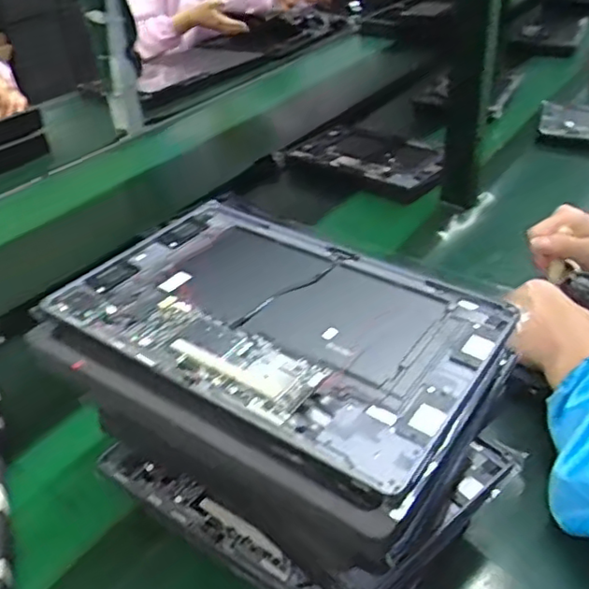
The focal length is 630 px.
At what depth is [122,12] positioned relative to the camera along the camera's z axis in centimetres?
103.4

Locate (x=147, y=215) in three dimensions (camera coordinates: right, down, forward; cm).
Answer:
(-28.3, -15.2, 121.1)

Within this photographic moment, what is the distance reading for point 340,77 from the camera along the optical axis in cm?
156.6

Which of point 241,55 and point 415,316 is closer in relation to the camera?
point 415,316

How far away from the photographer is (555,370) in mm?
509

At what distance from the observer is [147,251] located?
1.514ft

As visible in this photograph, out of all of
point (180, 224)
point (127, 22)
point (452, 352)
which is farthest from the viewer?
point (127, 22)

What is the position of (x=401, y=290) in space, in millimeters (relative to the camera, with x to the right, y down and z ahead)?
(71, -3, 418)

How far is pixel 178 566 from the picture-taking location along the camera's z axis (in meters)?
0.46

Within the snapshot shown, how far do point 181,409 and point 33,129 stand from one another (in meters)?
0.96

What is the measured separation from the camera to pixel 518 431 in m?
0.49

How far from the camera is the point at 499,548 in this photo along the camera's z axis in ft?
1.62

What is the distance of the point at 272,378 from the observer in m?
0.35

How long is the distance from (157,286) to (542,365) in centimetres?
31.7

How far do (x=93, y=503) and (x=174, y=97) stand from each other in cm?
92.0

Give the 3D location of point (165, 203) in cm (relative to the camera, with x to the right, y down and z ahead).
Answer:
(-24.9, -17.5, 121.1)

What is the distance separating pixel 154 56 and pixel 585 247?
1174 mm

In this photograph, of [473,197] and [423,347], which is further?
[473,197]

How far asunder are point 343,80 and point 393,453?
1398mm

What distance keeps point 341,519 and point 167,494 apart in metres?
0.24

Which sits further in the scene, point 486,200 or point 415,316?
point 486,200

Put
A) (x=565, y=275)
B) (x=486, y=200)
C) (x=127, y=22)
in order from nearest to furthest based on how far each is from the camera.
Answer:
(x=565, y=275)
(x=486, y=200)
(x=127, y=22)

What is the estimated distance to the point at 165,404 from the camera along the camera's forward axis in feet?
1.11
